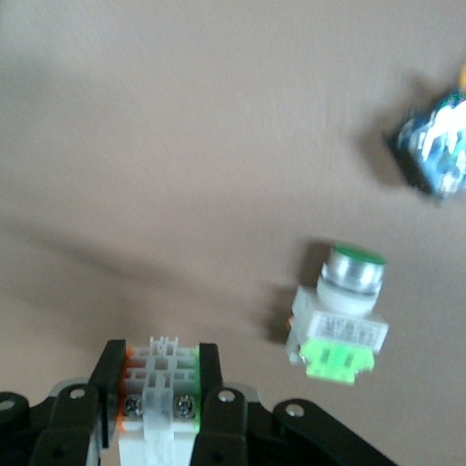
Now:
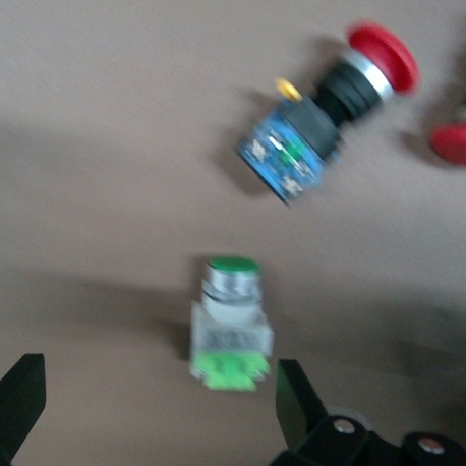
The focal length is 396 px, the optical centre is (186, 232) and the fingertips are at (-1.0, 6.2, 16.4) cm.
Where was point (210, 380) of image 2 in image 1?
[310, 368]
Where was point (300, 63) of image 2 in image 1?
out of view
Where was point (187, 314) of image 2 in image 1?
[289, 298]
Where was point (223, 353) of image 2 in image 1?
[333, 344]
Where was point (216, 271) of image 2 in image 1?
[343, 258]
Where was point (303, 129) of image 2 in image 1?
out of view
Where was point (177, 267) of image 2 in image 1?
[286, 248]
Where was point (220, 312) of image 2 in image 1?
[337, 302]
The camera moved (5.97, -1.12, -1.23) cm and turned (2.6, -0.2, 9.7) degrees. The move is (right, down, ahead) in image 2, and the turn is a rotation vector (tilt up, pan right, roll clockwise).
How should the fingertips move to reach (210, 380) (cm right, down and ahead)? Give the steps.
Same point in image 1: (310, 368)
Lens distortion: small
Without the rotation = (310, 368) rotated by (-2.6, 0.2, -9.7) degrees = (337, 365)
Disparity in x = 337 - 210 = 127 px
Pixels from centre = 337 - 186 = 151 px
Depth = (focal length * move right - pixels from centre * move ahead) / disparity = (396 * 5.97 - 151 * (-1.23)) / 127 = (2364.12 - (-185.73)) / 127 = 2549.85 / 127 = 20.1 cm
Right of the camera = (x - centre x) * depth / focal length = (210 - 186) * 20.1 / 396 = 1.2 cm
Down from the camera = (y - centre y) * depth / focal length = (380 - 232) * 20.1 / 396 = 7.5 cm
Offset = (right, down, depth) - fingertips = (1.2, 7.5, 20.1) - (-1.0, 6.2, 16.4) = (2.2, 1.3, 3.7) cm
Between the fingers? no
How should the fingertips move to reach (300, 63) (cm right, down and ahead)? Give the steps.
Same point in image 1: out of view, so can't triangulate
Depth by eye ≈ 19.0 cm
Right of the camera = (x - centre x) * depth / focal length = (300 - 186) * 19.0 / 396 = 5.5 cm
Down from the camera = (y - centre y) * depth / focal length = (63 - 232) * 19.0 / 396 = -8.1 cm
Offset = (right, down, depth) - fingertips = (5.5, -8.1, 19.0) - (-1.0, 6.2, 16.4) = (6.5, -14.3, 2.6) cm
Between the fingers? no
